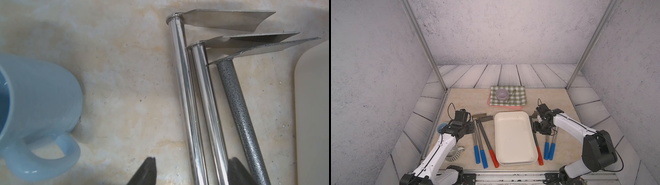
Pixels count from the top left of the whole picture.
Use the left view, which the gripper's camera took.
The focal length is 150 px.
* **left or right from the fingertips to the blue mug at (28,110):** left
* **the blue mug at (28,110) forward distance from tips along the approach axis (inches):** 1.5
